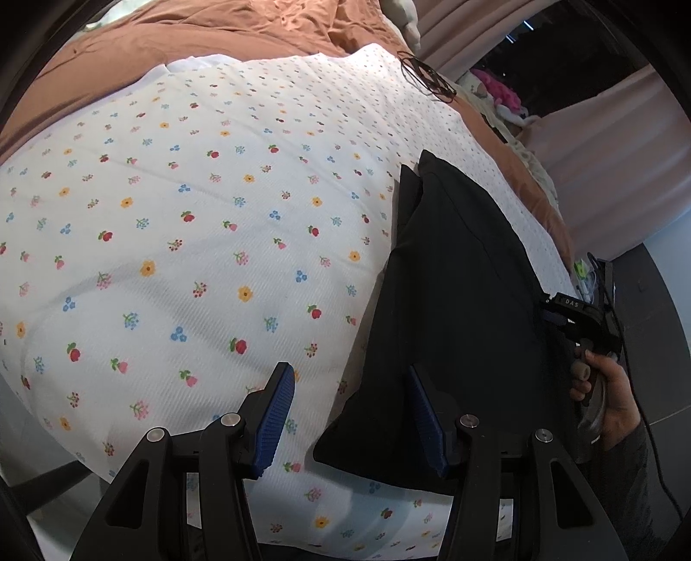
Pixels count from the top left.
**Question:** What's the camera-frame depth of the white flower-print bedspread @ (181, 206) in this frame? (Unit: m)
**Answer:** That's 0.11 m.

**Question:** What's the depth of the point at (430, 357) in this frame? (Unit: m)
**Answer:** That's 0.15 m.

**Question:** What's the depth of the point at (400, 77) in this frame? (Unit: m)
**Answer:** That's 0.50 m.

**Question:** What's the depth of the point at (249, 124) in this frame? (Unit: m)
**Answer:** That's 0.16 m.

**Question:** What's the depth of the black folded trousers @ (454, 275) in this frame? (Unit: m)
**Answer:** That's 0.20 m.

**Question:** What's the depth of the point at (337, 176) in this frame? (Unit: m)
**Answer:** That's 0.19 m.

